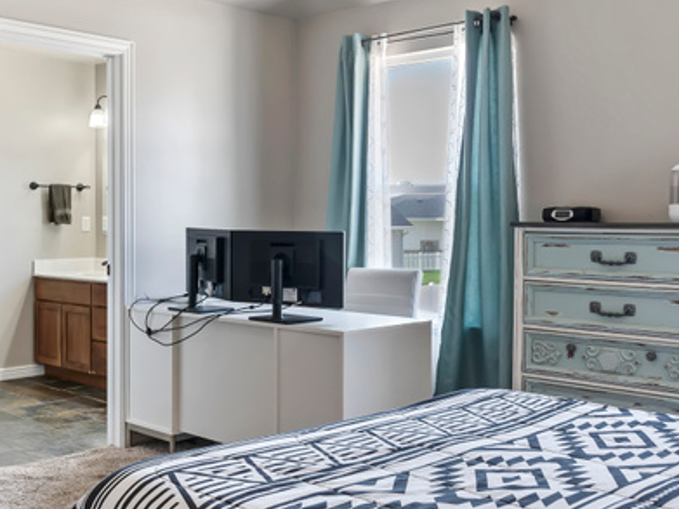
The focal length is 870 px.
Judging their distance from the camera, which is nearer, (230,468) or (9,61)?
(230,468)

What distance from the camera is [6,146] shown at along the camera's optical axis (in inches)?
244

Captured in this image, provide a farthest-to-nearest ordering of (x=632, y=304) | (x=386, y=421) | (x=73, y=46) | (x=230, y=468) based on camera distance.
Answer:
1. (x=73, y=46)
2. (x=632, y=304)
3. (x=386, y=421)
4. (x=230, y=468)

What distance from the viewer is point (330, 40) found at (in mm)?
5429

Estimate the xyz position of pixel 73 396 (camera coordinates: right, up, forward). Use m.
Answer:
(-1.81, -0.96, 5.83)

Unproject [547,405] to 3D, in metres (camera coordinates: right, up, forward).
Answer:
(0.59, -0.43, 2.58)

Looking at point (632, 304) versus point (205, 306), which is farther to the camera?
point (205, 306)

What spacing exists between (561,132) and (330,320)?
153 cm

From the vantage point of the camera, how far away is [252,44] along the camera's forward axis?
5.37 meters

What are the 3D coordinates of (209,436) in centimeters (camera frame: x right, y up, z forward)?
(-66, -90, 432)

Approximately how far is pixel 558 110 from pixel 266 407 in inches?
81.9

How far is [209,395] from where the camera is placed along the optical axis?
14.0 feet

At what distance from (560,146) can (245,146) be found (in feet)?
6.30

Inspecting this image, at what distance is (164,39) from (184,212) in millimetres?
996

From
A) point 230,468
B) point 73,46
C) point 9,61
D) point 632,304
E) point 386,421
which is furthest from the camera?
point 9,61

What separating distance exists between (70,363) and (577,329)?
3.73m

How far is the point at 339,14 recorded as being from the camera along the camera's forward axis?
17.7ft

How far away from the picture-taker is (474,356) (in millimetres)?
4677

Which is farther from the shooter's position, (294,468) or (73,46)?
(73,46)

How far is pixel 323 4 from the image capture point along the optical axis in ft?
17.4

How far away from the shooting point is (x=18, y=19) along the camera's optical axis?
161 inches

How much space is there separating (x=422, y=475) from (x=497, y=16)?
3.25m

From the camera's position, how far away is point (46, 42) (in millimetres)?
4237
